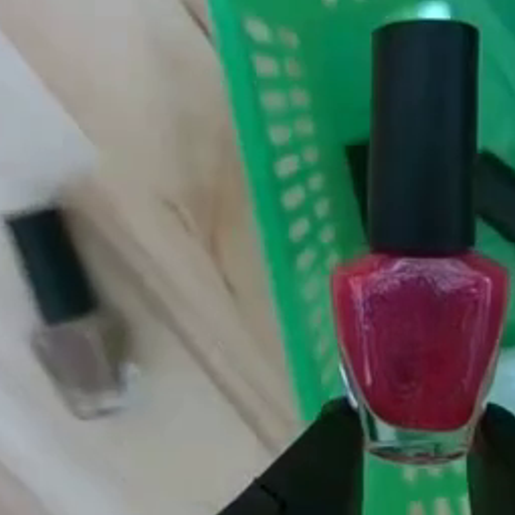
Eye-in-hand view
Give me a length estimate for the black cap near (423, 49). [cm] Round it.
Estimated 3cm.

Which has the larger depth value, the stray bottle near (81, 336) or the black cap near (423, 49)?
The stray bottle is the more distant one.

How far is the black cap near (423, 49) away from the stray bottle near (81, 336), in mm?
Roughly 137mm in a straight line.

